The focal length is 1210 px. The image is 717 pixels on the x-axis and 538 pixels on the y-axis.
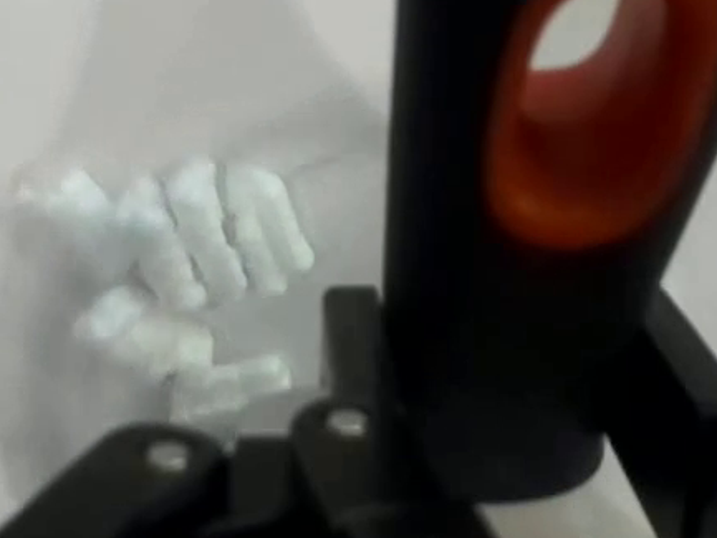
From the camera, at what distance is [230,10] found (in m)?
0.26

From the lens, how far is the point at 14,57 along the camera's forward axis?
0.26 meters

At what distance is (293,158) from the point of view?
0.27m

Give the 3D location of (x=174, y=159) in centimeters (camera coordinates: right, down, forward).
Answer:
(-4.2, -2.5, 27.2)

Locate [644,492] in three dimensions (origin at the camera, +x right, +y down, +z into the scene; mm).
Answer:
(35, 28, 154)

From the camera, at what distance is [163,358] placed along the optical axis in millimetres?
289

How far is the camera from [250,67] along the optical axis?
26.4 centimetres

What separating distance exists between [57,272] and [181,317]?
31 mm

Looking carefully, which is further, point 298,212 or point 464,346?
point 298,212

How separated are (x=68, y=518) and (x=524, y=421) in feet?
0.22

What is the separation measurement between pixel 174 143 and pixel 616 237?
154 mm

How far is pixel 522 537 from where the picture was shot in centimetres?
32.4

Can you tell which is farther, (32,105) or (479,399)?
(32,105)

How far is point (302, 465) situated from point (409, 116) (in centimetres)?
3.7

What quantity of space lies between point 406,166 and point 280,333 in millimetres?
160

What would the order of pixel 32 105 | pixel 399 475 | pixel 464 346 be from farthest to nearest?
pixel 32 105, pixel 464 346, pixel 399 475

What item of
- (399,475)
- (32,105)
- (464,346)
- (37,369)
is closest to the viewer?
(399,475)

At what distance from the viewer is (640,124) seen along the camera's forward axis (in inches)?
4.99

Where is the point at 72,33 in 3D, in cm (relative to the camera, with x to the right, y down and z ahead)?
(-6.2, -5.1, 25.7)

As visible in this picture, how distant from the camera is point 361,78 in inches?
10.44

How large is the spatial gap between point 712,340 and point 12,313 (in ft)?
0.56

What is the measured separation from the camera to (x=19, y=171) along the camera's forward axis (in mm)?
269
